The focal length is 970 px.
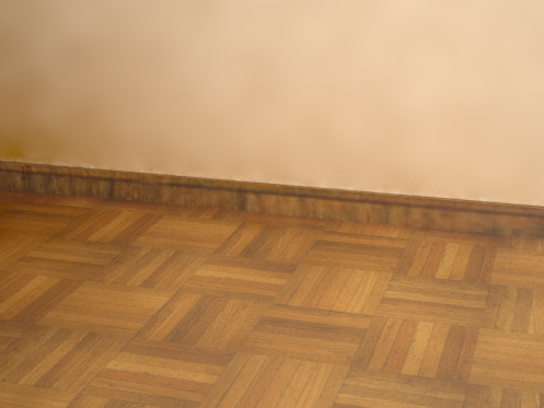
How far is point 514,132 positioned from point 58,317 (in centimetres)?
137

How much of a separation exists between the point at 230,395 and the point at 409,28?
1249mm

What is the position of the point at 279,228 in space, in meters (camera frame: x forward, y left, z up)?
(3.02, -0.02, -0.07)

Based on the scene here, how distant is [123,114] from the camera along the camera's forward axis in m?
3.20

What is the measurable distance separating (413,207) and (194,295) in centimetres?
79

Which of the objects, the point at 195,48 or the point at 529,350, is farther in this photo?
the point at 195,48

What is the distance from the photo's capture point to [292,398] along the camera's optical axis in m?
2.10

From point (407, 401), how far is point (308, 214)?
110cm

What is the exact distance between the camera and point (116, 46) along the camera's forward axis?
3.13m

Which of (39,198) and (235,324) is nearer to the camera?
(235,324)

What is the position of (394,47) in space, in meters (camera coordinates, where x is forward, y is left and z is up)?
(2.85, -0.37, 0.46)

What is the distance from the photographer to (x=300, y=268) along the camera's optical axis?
8.95 ft

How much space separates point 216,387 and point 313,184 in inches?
41.6

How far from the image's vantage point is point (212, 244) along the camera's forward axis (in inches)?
114

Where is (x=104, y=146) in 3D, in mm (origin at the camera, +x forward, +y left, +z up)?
(3256, 558, 194)

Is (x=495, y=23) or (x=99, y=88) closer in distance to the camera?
(x=495, y=23)

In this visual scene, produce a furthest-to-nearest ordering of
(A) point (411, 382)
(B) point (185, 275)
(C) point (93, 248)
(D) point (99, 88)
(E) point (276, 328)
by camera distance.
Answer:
(D) point (99, 88)
(C) point (93, 248)
(B) point (185, 275)
(E) point (276, 328)
(A) point (411, 382)

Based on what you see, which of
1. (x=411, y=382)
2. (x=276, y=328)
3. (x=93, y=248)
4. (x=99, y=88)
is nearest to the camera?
(x=411, y=382)

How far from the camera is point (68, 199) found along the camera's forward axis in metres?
3.30

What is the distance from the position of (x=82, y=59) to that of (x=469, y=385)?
1.71 metres

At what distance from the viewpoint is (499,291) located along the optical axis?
2.56m

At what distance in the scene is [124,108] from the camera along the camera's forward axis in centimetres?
319

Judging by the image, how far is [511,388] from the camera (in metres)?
2.12
